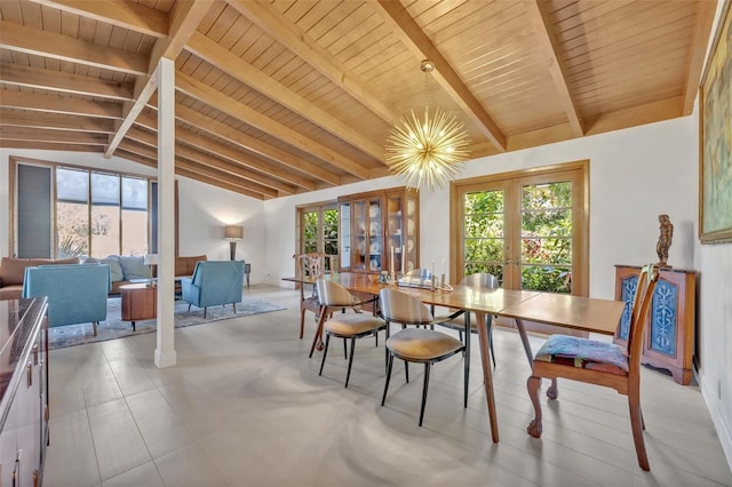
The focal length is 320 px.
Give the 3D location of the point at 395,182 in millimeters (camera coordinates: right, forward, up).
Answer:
(482, 5285, 1011)

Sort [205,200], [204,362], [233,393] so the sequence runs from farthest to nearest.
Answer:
1. [205,200]
2. [204,362]
3. [233,393]

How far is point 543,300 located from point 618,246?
1839 millimetres

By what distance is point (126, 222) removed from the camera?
6633 mm

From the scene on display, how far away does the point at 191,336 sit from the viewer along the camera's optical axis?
3738 mm

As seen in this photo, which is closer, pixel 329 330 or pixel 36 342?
pixel 36 342

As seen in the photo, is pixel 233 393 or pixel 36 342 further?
pixel 233 393

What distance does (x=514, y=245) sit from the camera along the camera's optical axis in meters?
4.11

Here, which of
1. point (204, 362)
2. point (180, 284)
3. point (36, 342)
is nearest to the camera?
point (36, 342)

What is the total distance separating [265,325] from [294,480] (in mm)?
2937

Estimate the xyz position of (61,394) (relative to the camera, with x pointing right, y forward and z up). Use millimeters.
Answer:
(-2195, 2303, -1091)

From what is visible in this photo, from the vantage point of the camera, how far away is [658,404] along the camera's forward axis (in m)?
2.21

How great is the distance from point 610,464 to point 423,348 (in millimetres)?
1058

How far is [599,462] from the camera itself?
1.62m

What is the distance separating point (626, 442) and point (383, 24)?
129 inches

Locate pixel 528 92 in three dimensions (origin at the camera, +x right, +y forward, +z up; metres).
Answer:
(1.62, 3.17, 1.50)

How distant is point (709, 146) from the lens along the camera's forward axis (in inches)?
82.4

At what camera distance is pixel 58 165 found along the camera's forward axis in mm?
5910

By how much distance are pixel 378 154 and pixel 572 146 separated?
2440 mm

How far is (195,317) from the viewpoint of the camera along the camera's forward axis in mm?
4660

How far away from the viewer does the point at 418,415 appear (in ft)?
6.77

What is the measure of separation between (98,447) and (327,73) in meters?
3.19

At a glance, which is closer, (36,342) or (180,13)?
(36,342)
